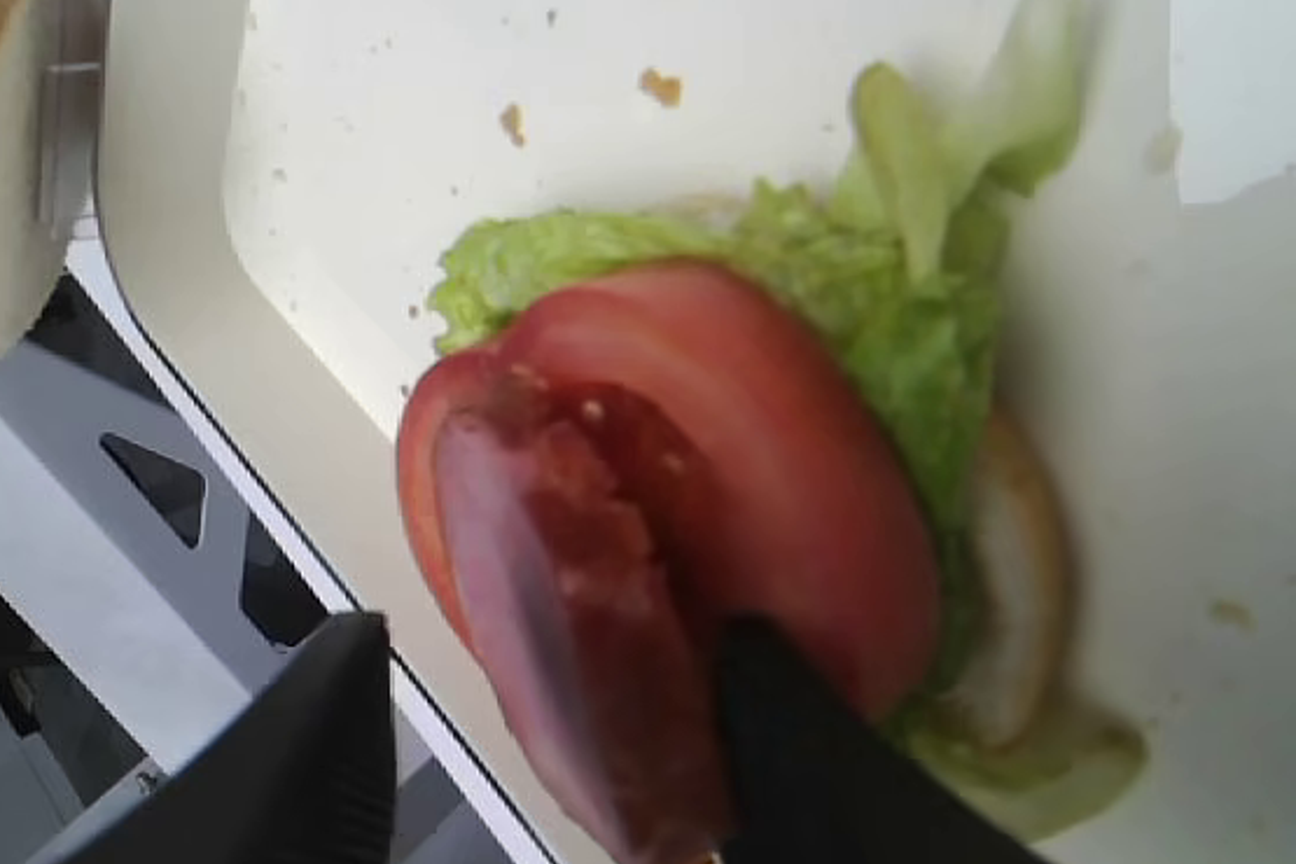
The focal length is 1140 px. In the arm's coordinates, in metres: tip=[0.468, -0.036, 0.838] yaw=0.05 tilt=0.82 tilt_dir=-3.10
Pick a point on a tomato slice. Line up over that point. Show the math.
Tomato slice: pixel (783, 447)
Going straight down, the gripper lands at: (867, 523)
Error right in the picture: about 0.011 m (measured parallel to the ground, though from here the point appears left of the landing spot)
Error up in the picture: about 0.026 m
Picture right, in the arm's axes = (cos(yaw), sin(yaw)) = (cos(0.05), sin(0.05)) = (0.999, 0.050)
Picture up, in the arm's axes = (-sin(yaw), cos(yaw)) = (-0.050, 0.999)
Move = error right * picture right + error up * picture up = 0.011 * (0.999, 0.050) + 0.026 * (-0.050, 0.999) = (0.010, 0.027) m
Target = tip + move = (0.468, -0.036) + (0.010, 0.027) = (0.478, -0.009) m
Distance to move = sqrt(0.010^2 + 0.027^2) = 0.029 m
Lined up to begin with (within 0.02 m)? 0.029 >= 0.02, so no
